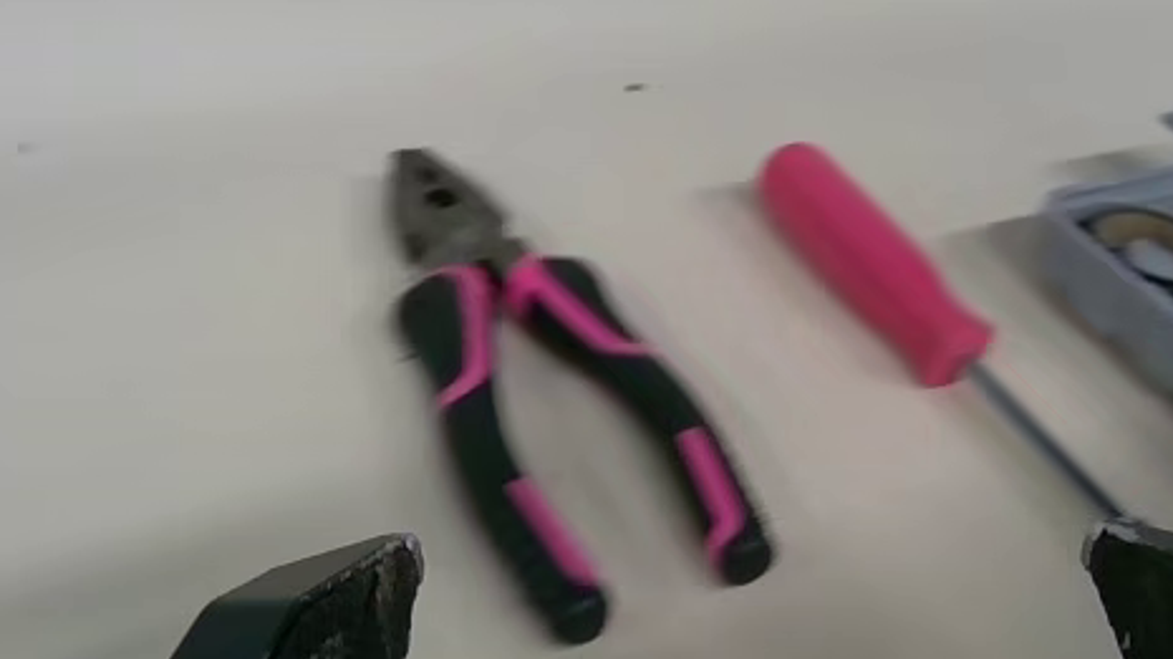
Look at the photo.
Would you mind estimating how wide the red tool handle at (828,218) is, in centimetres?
2.2 centimetres.
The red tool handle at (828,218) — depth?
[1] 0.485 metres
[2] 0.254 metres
2
